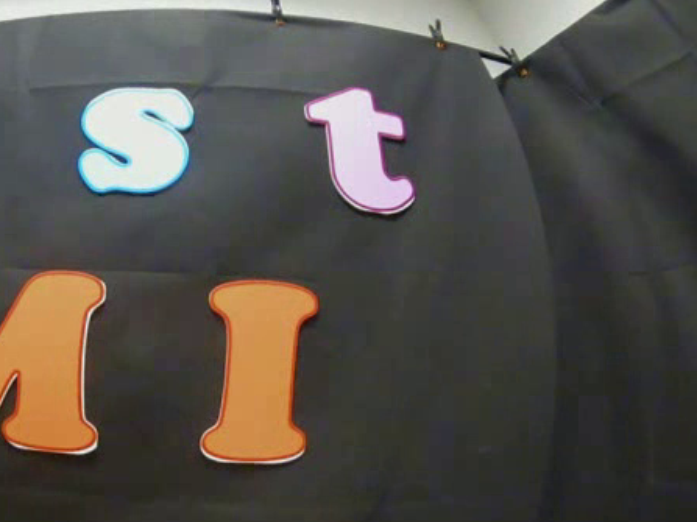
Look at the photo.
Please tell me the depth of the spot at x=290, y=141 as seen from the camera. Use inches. The spot at x=290, y=141 sits 33.6in from the camera.
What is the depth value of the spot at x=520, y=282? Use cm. The range from the camera to the spot at x=520, y=282 is 93.5cm.
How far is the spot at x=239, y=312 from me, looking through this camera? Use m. The spot at x=239, y=312 is at a depth of 0.731m.
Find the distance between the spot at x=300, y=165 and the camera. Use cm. In camera coordinates, the spot at x=300, y=165 has a depth of 84.6cm.
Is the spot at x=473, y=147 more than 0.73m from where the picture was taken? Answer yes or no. Yes
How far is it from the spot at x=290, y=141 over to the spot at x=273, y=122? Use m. Measured point to point, the spot at x=290, y=141 and the spot at x=273, y=122 are 0.050m apart.
